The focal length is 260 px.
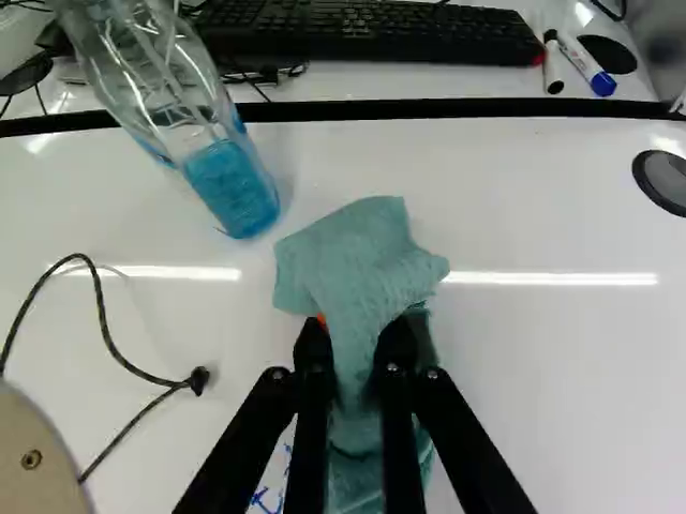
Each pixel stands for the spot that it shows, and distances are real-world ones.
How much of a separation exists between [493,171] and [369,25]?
24.2 cm

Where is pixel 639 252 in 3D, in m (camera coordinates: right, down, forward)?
(0.264, -0.013, 0.228)

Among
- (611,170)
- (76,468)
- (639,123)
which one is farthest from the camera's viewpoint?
(639,123)

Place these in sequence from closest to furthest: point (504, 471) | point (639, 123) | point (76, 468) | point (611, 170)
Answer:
point (504, 471), point (76, 468), point (611, 170), point (639, 123)

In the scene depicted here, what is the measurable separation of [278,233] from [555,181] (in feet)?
0.935

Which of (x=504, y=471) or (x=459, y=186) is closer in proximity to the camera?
(x=504, y=471)

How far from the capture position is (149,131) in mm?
134

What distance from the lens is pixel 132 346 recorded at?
0.202m

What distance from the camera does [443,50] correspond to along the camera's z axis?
31.0 cm

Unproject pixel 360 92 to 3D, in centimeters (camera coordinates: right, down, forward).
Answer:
(1.0, -21.2, 31.0)

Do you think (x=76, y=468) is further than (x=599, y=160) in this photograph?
No

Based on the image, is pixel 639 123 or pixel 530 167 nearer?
pixel 530 167

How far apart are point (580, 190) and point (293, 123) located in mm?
315

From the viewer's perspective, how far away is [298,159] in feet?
0.907

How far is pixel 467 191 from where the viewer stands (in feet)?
0.841

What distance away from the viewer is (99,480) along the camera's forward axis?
0.168 metres

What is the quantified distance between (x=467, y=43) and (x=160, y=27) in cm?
33.3

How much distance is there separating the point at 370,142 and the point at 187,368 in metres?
0.275

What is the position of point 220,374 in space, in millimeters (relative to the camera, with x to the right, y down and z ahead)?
(-101, 82, 194)

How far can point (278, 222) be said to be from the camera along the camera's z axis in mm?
246

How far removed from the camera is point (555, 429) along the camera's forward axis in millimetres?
177

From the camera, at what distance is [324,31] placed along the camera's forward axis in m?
0.306

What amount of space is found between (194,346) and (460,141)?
1.071ft
